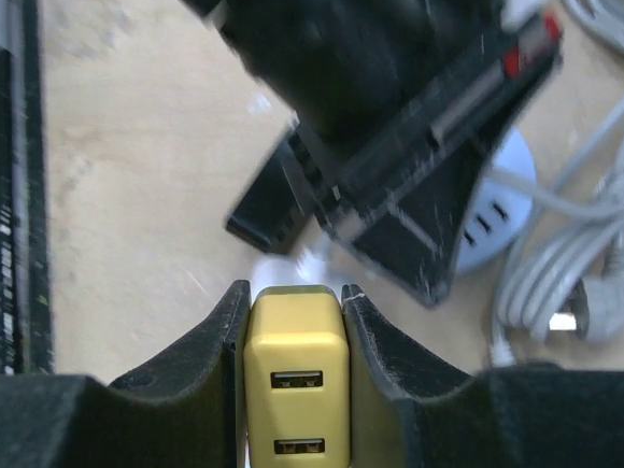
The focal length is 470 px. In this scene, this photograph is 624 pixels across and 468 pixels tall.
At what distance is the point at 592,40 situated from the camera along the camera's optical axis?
0.317 m

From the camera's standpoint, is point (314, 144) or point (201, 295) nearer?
point (314, 144)

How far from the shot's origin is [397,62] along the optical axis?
147 mm

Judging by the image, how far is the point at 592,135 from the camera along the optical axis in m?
0.300

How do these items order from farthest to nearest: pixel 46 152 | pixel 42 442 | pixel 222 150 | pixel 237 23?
pixel 46 152
pixel 222 150
pixel 237 23
pixel 42 442

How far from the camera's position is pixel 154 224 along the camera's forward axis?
1.107 ft

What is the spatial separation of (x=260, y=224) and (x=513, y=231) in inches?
5.65

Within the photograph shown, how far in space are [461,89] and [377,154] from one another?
0.107 ft

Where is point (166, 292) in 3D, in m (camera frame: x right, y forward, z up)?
(-0.102, 0.323, -0.040)

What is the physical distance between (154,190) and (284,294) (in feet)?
0.840

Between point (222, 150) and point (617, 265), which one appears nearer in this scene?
point (617, 265)

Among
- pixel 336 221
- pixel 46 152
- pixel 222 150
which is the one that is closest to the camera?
pixel 336 221

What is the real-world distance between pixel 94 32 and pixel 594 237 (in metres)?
0.404

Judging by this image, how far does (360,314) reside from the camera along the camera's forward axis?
105 millimetres

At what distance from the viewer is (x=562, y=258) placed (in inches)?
9.68

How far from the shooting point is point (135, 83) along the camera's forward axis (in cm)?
37.3

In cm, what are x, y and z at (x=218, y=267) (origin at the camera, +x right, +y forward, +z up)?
(-6.4, 32.0, -2.3)

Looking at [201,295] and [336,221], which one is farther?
[201,295]

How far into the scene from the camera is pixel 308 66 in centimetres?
14.3

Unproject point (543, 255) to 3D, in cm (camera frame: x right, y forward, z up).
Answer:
(12.6, 25.4, -1.2)

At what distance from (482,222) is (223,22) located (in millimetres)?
187

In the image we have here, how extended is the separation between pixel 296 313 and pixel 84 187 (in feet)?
1.012

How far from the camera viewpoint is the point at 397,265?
20.2 centimetres
